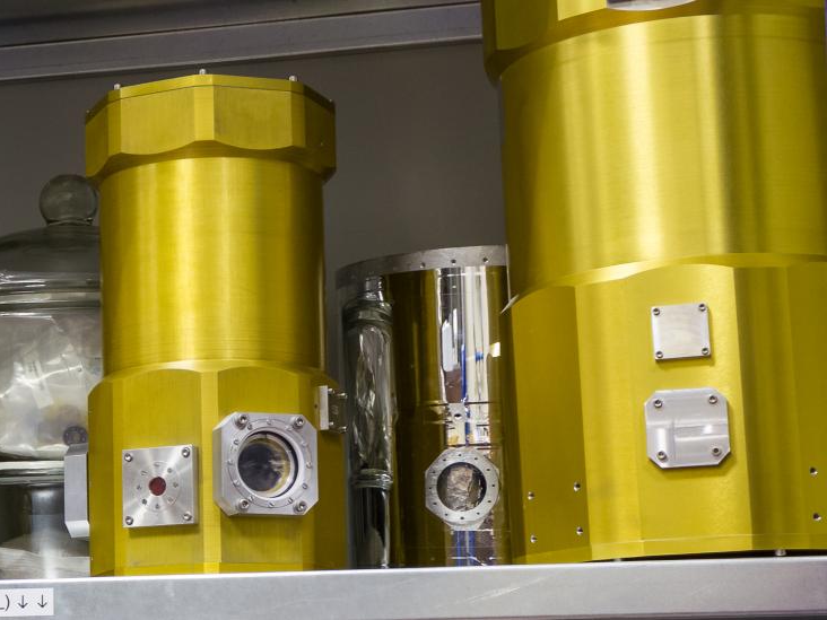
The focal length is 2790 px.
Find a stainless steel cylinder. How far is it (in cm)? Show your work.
Pixel: (424, 408)
Edge pixels: (424, 252), (427, 564)
Apparent span = √((427 − 424)² + (564 − 252)²) = 312 px
True span ≈ 23.2 cm
Distance = focal length × true span ÷ apparent span = 2790 × 23.2 ÷ 312 = 207.5 cm
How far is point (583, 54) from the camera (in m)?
1.83
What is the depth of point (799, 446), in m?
1.73
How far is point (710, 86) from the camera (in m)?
1.79
